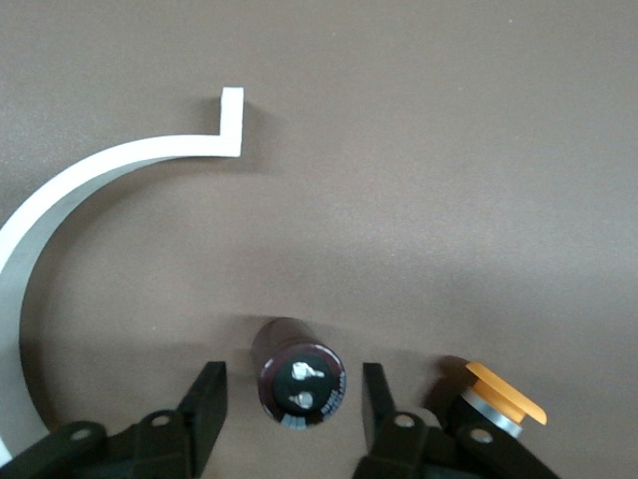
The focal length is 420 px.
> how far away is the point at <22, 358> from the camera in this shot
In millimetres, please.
156 millimetres
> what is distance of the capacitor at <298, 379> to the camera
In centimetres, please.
13.2 centimetres
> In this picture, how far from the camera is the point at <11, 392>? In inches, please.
5.8 inches
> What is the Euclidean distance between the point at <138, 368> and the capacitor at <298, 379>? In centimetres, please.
7.5 centimetres
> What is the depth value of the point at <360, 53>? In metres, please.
0.181 metres
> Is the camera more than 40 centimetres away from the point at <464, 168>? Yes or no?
no
